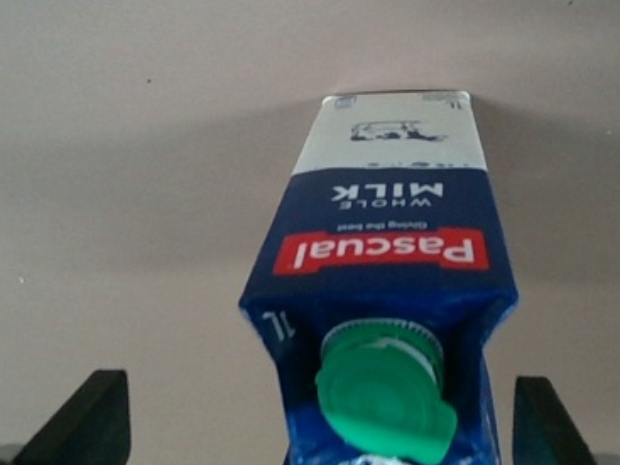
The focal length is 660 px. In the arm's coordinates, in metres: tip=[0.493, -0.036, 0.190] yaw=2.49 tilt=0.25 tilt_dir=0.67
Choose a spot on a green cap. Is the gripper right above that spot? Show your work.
Green cap: pixel (382, 367)
Where the gripper would land: (322, 412)
Gap right in the image ≈ 0.015 m
Gap up in the image ≈ 0.017 m
Image right, in the arm's axes = (cos(yaw), sin(yaw)) = (cos(2.49), sin(2.49)) = (-0.795, 0.606)
Image up, in the arm's axes = (-sin(yaw), cos(yaw)) = (-0.606, -0.795)
Move = gap right × image right + gap up × image up = 0.015 × (-0.795, 0.606) + 0.017 × (-0.606, -0.795) = (-0.022, -0.004) m
Target = tip + move = (0.493, -0.036) + (-0.022, -0.004) = (0.471, -0.040) m
Distance to move = √((-0.022)² + (-0.004)²) = 0.022 m
Lined up (within 0.02 m)? 0.022 ≥ 0.02, so no
